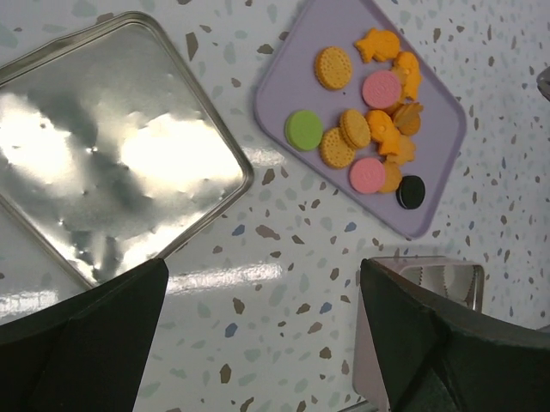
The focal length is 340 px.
Seen from the wrist camera, should the robot steer its gripper right or left to retreat from the black cookie?

Left

Sweeping sideways from the photo's centre, which direction gets you to the edge without ever passing the black cookie, right or left?

Left

